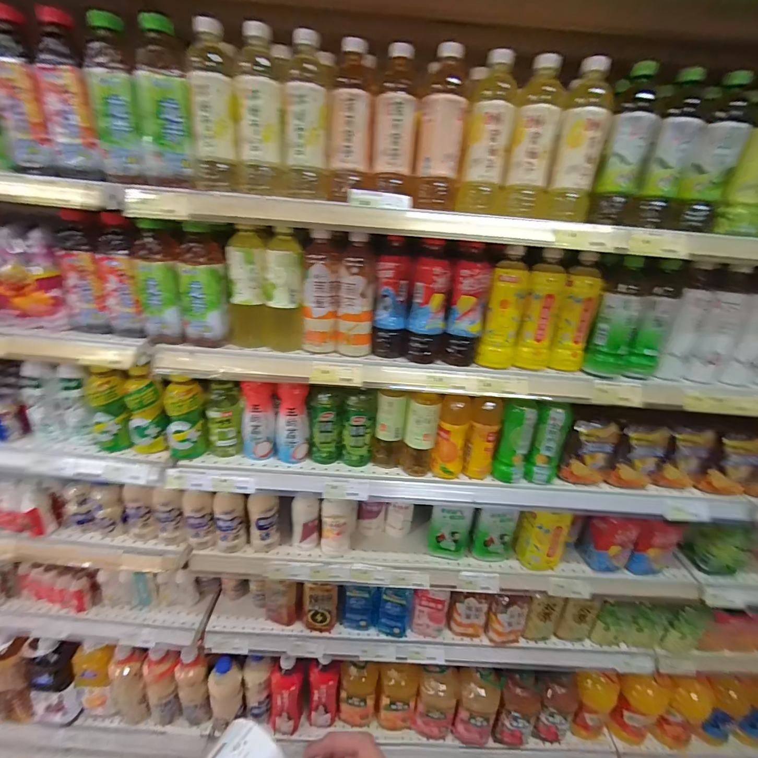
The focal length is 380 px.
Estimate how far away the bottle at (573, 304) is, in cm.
67.3
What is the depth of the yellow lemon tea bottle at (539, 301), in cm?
66.6
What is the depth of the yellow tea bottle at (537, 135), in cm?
55.9
